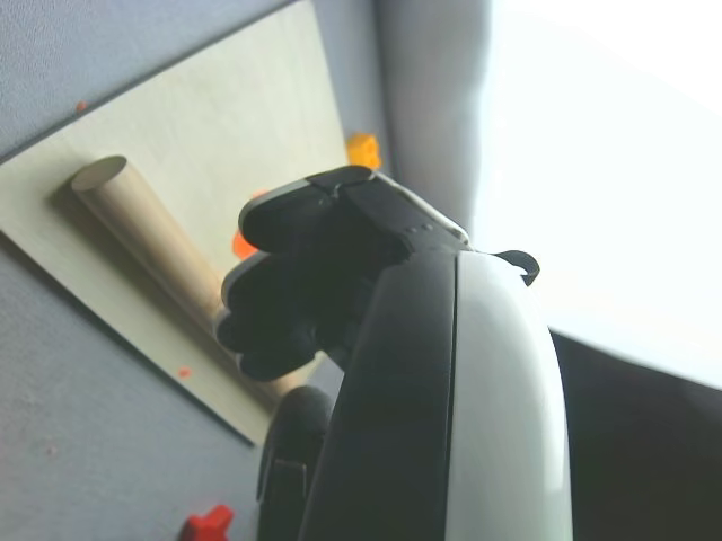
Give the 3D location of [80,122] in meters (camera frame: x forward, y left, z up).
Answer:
(0.151, 0.133, 0.070)

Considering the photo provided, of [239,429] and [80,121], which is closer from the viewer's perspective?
[80,121]

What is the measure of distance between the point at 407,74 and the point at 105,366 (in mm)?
341

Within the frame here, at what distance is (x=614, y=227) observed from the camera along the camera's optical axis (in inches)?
15.16

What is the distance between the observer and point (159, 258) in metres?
0.176

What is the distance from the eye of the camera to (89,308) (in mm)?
177

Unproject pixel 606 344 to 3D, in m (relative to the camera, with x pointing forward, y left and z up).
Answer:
(0.525, -0.315, -0.088)

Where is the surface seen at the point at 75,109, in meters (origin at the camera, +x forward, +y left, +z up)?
(0.151, 0.136, 0.075)

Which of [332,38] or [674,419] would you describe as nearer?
[332,38]

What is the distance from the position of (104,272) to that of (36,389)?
0.066m

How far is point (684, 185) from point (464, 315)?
375mm

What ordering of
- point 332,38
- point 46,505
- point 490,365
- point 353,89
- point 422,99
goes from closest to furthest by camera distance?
point 490,365
point 46,505
point 332,38
point 353,89
point 422,99

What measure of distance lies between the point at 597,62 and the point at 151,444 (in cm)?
43.5

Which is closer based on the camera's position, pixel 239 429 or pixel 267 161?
pixel 267 161

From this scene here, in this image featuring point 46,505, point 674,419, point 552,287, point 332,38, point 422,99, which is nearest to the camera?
point 46,505

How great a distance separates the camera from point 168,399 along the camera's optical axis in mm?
241

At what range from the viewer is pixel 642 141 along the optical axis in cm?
31.3

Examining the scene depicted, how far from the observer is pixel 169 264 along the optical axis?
180mm

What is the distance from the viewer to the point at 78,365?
0.607ft

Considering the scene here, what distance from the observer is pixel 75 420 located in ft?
0.627

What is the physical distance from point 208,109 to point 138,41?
0.042m

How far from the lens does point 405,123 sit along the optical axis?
0.394 meters

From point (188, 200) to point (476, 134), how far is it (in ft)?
0.920
